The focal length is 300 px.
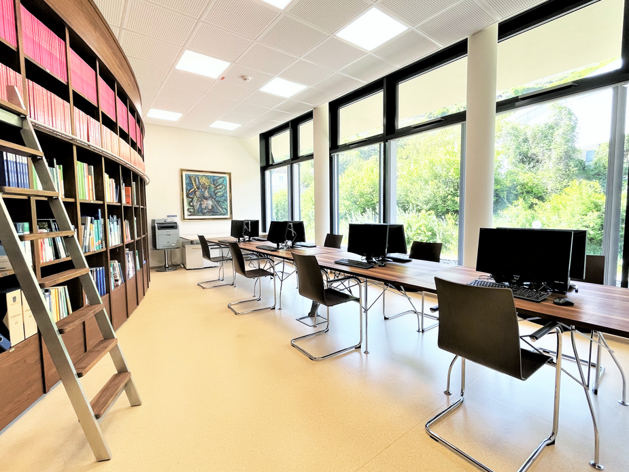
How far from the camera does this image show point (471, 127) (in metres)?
3.56

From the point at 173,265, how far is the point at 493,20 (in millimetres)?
7173

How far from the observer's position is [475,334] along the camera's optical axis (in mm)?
1558

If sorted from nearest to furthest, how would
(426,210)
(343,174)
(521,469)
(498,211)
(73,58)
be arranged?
(521,469), (73,58), (498,211), (426,210), (343,174)

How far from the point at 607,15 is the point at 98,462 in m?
5.33

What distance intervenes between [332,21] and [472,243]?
3010 millimetres

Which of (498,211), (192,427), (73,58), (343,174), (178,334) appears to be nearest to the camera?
(192,427)

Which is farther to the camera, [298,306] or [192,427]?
[298,306]

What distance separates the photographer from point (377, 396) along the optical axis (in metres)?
2.03

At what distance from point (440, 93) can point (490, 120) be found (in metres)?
1.09

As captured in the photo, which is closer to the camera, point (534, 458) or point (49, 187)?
point (534, 458)

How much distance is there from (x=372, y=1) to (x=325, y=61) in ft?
3.93

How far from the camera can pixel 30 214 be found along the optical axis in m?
2.07

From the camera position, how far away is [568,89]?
3.06 metres

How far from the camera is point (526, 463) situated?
1.43m

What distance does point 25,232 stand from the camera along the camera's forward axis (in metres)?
2.08

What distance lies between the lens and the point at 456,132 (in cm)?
408

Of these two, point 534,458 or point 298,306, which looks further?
point 298,306

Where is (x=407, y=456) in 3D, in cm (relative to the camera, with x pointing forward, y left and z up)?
(151, -48, -113)

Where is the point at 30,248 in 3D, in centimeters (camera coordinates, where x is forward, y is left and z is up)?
(200, 189, -8)

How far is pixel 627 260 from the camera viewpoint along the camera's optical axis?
281 cm

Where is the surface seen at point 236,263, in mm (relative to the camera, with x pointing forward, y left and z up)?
(3955, 1029, -366)

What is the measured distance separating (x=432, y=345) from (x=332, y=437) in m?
1.55
